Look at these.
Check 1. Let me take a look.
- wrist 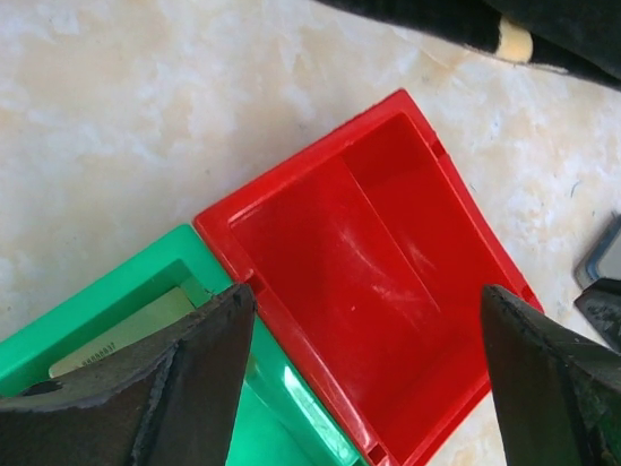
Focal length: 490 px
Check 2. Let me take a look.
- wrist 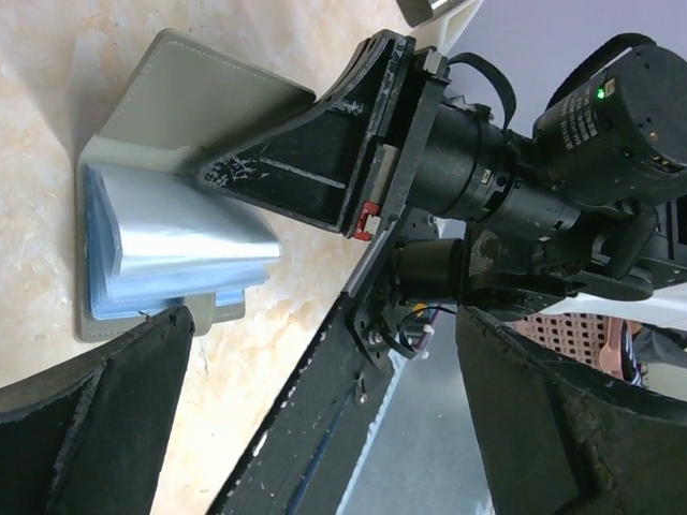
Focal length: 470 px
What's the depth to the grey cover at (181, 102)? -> 20.2 cm
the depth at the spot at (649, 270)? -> 27.7 cm
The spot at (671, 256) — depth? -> 26.9 cm
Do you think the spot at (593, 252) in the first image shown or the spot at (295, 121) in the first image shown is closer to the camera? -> the spot at (295, 121) in the first image shown
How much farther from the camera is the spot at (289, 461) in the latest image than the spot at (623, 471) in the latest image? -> 25.9 cm
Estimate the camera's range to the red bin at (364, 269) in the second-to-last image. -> 29.4 cm
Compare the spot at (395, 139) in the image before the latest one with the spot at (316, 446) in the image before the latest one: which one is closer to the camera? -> the spot at (316, 446) in the image before the latest one
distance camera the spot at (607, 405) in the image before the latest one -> 6.6 cm
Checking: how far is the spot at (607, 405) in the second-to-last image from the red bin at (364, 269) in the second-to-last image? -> 22.8 cm
